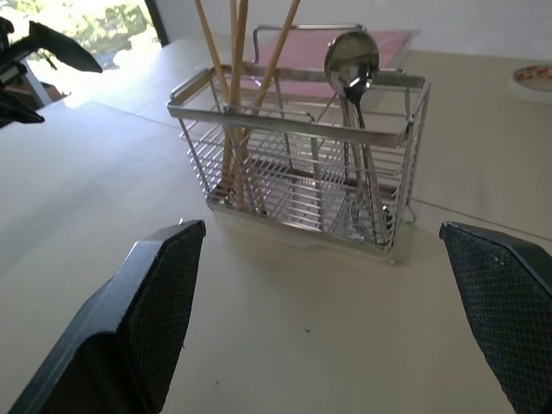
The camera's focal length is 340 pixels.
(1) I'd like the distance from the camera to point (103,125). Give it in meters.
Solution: The depth is 0.608 meters.
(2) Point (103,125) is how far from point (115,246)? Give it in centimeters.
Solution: Looks like 32.6 centimeters.
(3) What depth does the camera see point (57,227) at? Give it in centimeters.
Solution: Around 41.5 centimeters.
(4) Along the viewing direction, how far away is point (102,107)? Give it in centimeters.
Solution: I'd say 66.9 centimeters.
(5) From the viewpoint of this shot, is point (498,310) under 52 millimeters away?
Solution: no
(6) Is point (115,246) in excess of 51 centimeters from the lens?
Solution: no
